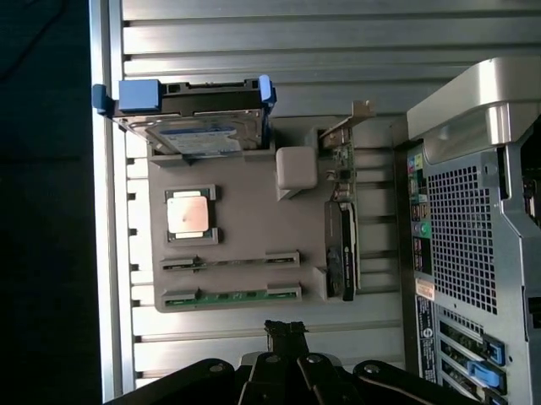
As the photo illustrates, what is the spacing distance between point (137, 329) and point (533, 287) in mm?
364

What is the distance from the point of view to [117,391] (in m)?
0.36

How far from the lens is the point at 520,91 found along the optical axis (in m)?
0.22

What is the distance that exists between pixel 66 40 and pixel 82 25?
0.267 feet

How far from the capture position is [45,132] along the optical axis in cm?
121.9

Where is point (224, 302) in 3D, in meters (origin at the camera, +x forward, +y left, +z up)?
(0.342, 0.047, -0.099)

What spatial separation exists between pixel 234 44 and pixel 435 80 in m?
0.24

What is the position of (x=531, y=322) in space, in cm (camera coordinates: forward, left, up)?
(21.2, -16.8, -7.5)

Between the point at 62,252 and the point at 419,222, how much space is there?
1.26 metres

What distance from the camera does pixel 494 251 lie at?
9.31 inches

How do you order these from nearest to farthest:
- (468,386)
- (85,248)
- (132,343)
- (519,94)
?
(519,94) → (468,386) → (132,343) → (85,248)

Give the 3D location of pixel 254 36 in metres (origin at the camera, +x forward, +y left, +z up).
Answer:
(0.386, 0.017, 0.199)

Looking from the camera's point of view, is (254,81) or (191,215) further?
(191,215)

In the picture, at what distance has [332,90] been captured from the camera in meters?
0.39

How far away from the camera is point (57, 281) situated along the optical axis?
1.19m

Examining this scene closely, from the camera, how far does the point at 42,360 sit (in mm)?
1184

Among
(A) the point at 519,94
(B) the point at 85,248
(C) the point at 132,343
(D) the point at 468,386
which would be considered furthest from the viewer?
(B) the point at 85,248

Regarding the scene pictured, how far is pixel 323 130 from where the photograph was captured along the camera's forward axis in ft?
1.11

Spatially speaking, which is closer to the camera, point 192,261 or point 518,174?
point 518,174

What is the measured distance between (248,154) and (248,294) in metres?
0.15

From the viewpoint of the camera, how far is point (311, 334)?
37.2cm

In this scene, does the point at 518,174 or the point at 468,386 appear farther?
the point at 468,386

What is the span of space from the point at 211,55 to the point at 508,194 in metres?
0.33
